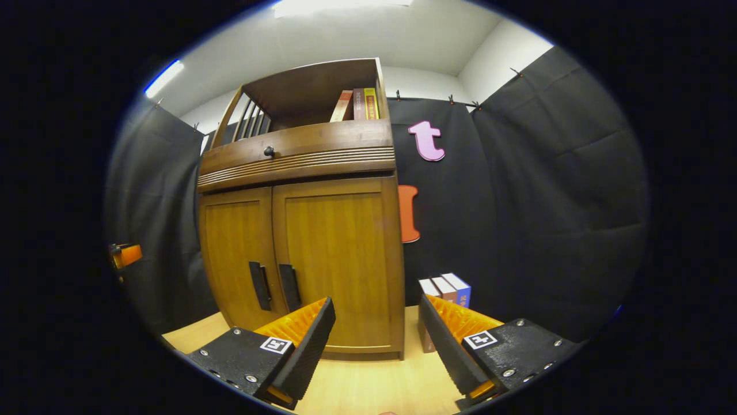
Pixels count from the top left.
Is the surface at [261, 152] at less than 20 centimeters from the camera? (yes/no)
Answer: no
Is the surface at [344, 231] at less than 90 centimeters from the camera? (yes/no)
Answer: yes
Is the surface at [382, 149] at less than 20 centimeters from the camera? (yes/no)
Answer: no
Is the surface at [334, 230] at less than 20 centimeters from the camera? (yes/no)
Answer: no
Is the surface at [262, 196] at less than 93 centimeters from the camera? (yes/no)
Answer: yes
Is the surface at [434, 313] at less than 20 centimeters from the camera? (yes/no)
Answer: yes
